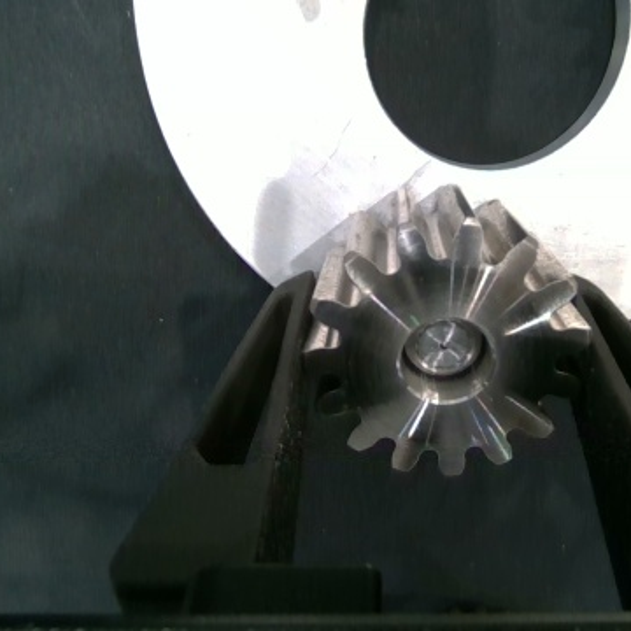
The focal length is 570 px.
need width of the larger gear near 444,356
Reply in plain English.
For the larger gear near 444,356, the width is 4.8 centimeters.
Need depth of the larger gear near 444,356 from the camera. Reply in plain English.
From the lens, the larger gear near 444,356 is about 10.3 centimeters away.
